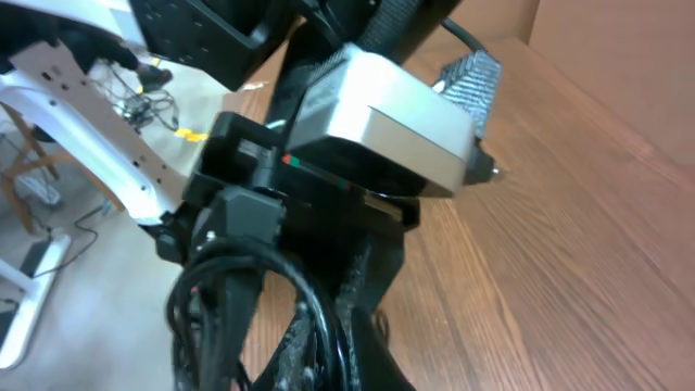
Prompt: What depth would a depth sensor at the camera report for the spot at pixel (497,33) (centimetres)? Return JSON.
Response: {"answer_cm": 95.1}

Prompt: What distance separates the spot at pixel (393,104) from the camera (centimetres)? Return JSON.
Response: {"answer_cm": 8.8}

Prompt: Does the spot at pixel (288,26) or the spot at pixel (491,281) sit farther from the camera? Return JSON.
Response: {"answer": "spot at pixel (491,281)"}

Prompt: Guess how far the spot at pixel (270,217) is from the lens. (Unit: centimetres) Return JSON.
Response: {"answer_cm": 12.6}

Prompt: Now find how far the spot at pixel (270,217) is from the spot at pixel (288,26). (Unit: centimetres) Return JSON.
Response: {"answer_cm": 11.5}

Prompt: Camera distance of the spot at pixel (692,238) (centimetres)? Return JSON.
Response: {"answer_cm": 48.7}

